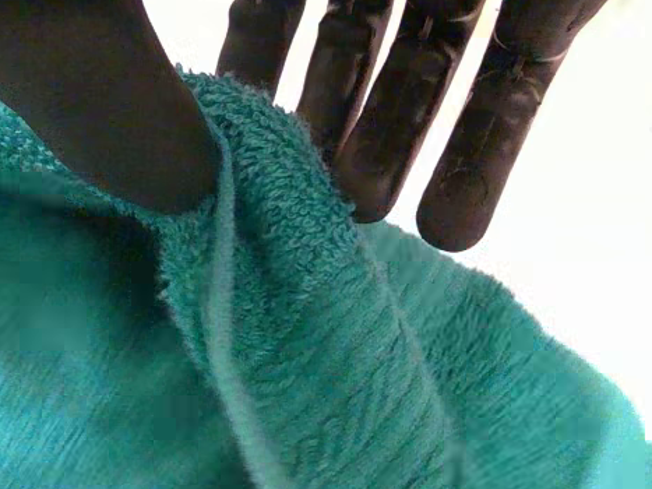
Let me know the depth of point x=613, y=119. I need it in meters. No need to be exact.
0.55 meters.
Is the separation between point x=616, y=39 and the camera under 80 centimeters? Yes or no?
Yes.
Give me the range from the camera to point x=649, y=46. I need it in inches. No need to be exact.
20 inches.
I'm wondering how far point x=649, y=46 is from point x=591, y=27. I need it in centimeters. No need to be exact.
5 centimeters.
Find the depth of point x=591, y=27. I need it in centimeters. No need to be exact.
54 centimeters.
